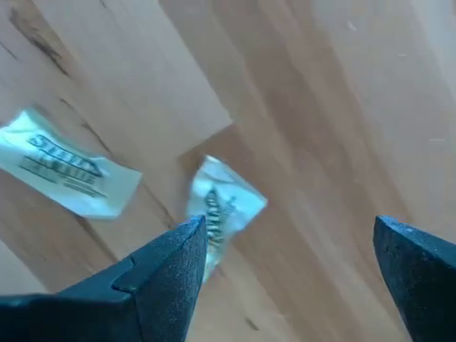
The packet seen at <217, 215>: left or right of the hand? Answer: left
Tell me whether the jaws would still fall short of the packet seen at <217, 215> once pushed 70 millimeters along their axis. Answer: no
